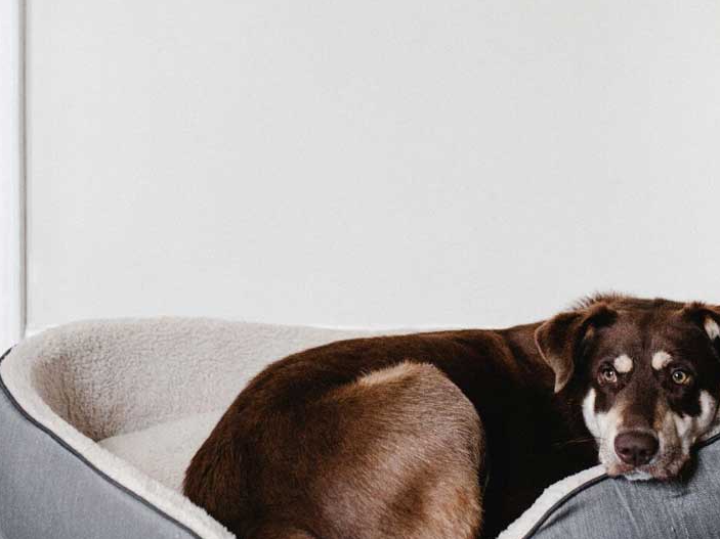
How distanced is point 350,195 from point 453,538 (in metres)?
1.27

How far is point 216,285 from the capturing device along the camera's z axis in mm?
3214

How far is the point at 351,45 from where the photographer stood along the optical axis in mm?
3152

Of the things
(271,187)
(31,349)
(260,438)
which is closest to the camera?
(260,438)

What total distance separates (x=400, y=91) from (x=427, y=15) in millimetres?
197

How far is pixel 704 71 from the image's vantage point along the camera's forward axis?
3105 mm

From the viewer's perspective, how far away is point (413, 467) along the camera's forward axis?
6.87 ft

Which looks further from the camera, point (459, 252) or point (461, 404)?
point (459, 252)

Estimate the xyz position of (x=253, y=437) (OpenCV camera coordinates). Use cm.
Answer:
(-18, 28, 212)

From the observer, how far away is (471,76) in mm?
3148

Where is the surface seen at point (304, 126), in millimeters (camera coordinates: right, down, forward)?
(-138, -359, 3168)

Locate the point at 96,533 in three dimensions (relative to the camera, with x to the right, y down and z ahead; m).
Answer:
(-0.45, 0.45, 2.14)

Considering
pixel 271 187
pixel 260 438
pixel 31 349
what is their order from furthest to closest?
pixel 271 187
pixel 31 349
pixel 260 438

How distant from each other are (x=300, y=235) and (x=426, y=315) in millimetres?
378

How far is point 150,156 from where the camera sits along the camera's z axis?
3183 mm

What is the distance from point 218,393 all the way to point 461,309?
25.5 inches

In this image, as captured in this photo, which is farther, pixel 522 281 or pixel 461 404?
pixel 522 281

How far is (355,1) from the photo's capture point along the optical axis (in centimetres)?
314

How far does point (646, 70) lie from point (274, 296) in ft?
3.59

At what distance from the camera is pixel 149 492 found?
210 centimetres

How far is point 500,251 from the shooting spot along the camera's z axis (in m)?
3.17

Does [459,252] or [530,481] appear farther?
[459,252]

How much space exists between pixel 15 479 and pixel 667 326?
1.23 meters
